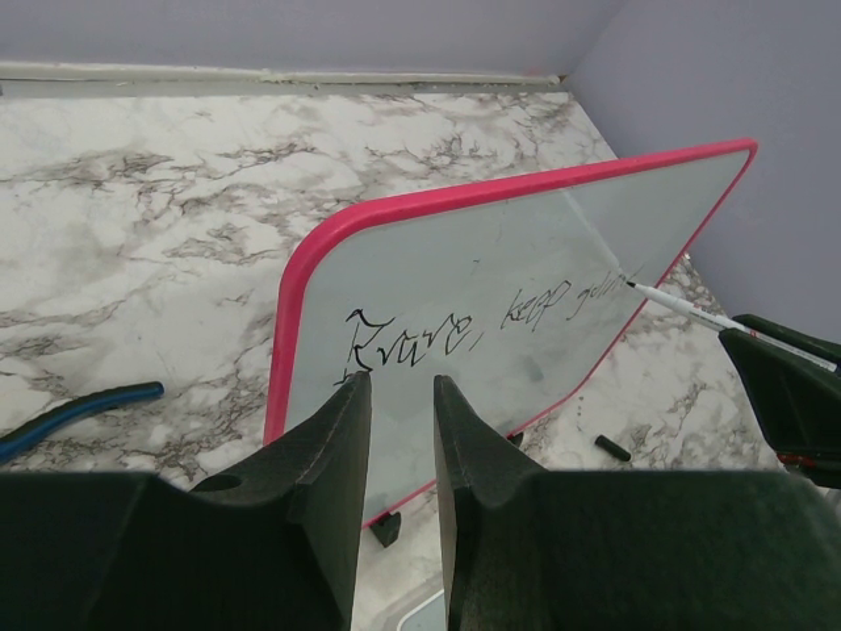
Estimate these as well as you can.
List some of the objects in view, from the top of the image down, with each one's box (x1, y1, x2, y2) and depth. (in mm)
1. whiteboard with pink frame: [264, 139, 756, 523], 241 mm
2. blue tube: [0, 381, 164, 464], 305 mm
3. small black cap: [595, 435, 631, 463], 527 mm

